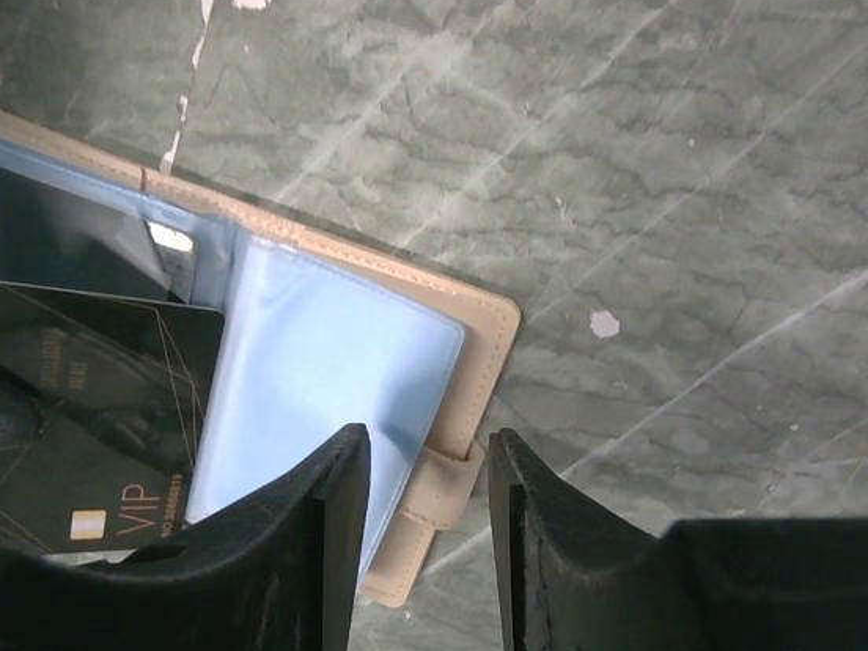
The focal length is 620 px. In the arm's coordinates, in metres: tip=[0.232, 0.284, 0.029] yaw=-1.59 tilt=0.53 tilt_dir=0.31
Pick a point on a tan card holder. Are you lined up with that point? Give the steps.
Tan card holder: at (437, 492)
Where the gripper would land: (455, 398)
Error right in the image ≈ -0.005 m
Error up in the image ≈ -0.031 m
Image right, in the arm's axes = (cos(yaw), sin(yaw)) = (cos(-1.59), sin(-1.59)) = (-0.019, -1.000)
Image up, in the arm's axes = (-sin(yaw), cos(yaw)) = (1.000, -0.019)
Move = error right × image right + error up × image up = -0.005 × (-0.019, -1.000) + (-0.031) × (1.000, -0.019) = (-0.031, 0.006) m
New position = tip + move = (0.232, 0.284) + (-0.031, 0.006) = (0.201, 0.290) m
Length of the move = √((-0.031)² + 0.006²) = 0.032 m
Lined up (within 0.02 m)? 0.032 ≥ 0.02, so no
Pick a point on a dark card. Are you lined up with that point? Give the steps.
Dark card: at (120, 368)
Where the gripper would land: (455, 398)
Error right in the image ≈ -0.085 m
Error up in the image ≈ 0.010 m
Image right, in the arm's axes = (cos(yaw), sin(yaw)) = (cos(-1.59), sin(-1.59)) = (-0.019, -1.000)
Image up, in the arm's axes = (-sin(yaw), cos(yaw)) = (1.000, -0.019)
Move = error right × image right + error up × image up = -0.085 × (-0.019, -1.000) + 0.010 × (1.000, -0.019) = (0.012, 0.085) m
New position = tip + move = (0.232, 0.284) + (0.012, 0.085) = (0.244, 0.369) m
Length of the move = √(0.012² + 0.085²) = 0.086 m
Lined up (within 0.02 m)? 0.086 ≥ 0.02, so no
